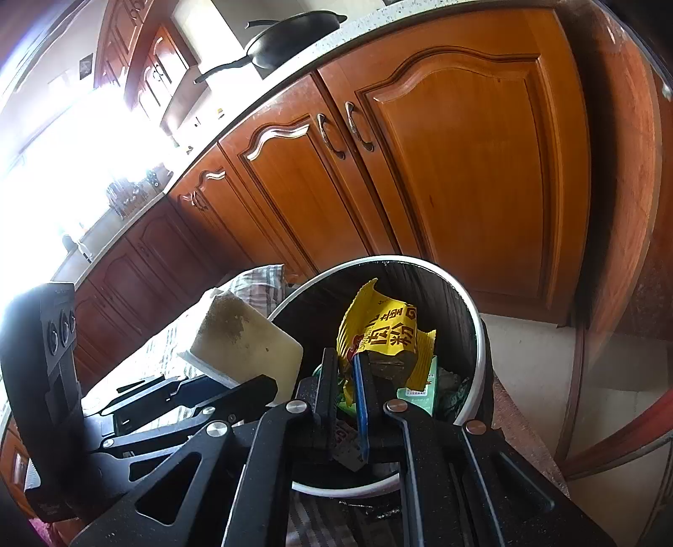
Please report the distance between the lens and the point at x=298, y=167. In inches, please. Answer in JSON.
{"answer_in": 23.7}
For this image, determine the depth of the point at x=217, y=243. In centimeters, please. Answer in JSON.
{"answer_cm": 131.2}
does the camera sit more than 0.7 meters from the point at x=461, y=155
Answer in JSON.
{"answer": false}
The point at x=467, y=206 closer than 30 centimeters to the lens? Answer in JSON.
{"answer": false}
